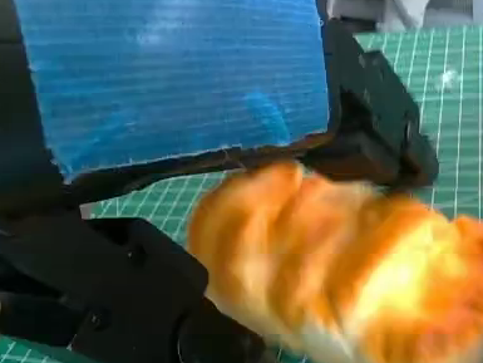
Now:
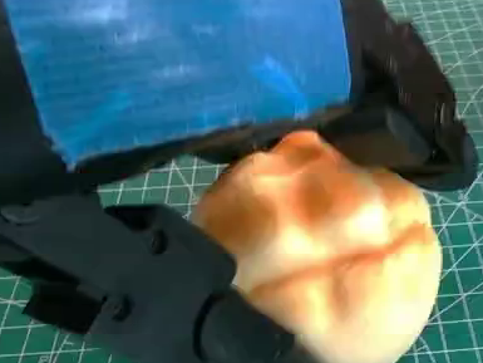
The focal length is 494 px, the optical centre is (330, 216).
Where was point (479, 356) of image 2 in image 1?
out of view
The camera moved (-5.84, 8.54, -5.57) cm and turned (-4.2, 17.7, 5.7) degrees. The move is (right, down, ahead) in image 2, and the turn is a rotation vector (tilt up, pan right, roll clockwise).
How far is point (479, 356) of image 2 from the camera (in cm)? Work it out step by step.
Same point in image 1: out of view, so can't triangulate
Estimated depth ≈ 15.8 cm
